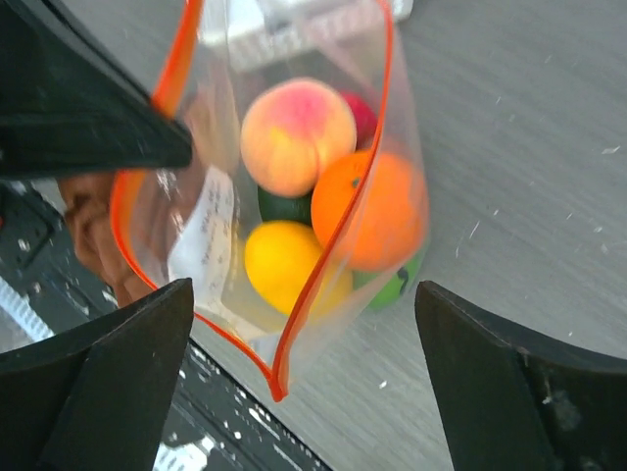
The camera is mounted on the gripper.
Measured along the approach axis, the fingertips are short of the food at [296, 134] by thirteen centimetres.
